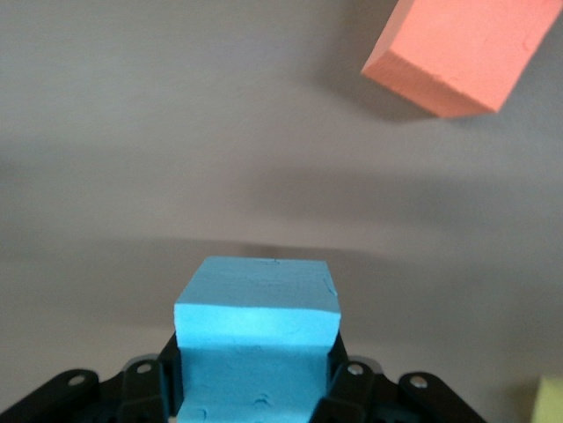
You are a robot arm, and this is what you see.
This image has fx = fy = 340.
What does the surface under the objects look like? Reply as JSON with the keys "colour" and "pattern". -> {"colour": "grey", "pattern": "plain"}
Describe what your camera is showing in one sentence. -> A blue foam-like block sits between two black gripper fingers over a plain grey surface, with an orange-pink block at the upper right and part of a yellow object at the lower right edge.
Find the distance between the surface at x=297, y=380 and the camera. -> It's roughly 13 centimeters from the lens.
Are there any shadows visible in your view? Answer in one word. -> Yes
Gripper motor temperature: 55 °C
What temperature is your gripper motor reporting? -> 55 °C
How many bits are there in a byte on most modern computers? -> Eight bits
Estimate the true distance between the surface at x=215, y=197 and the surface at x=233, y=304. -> Approximately 11 centimeters.
